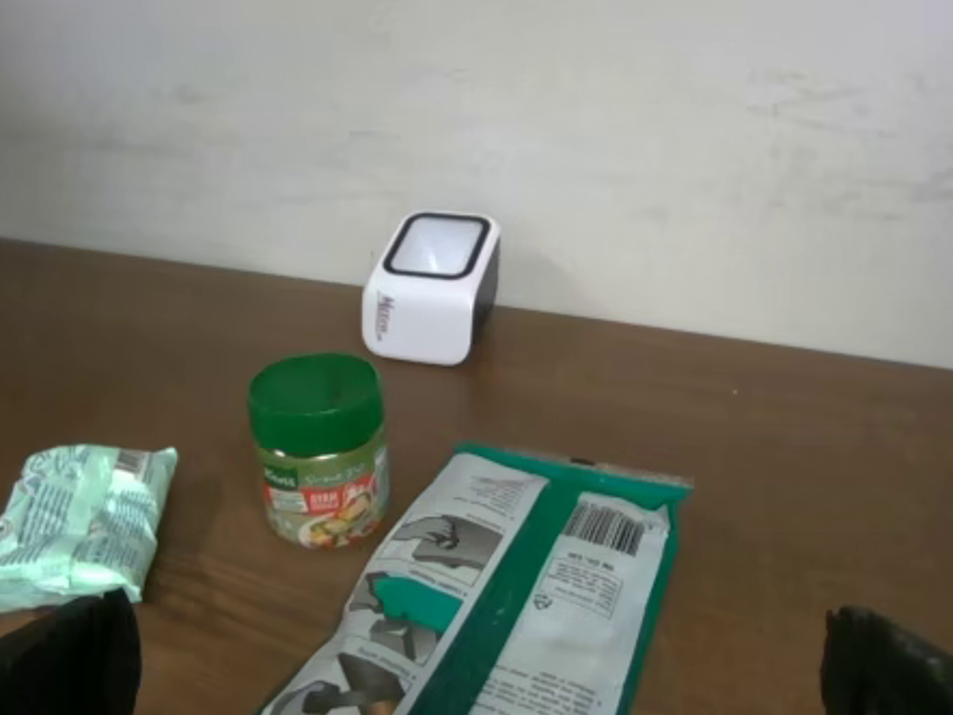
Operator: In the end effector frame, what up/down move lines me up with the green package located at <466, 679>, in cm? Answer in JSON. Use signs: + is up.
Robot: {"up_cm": -14.9}
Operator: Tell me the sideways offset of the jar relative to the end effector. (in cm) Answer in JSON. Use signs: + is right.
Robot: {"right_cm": -7.4}
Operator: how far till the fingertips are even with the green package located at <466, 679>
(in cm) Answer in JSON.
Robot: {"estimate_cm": 13.1}
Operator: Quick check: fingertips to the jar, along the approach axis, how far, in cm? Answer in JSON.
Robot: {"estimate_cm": 23.4}
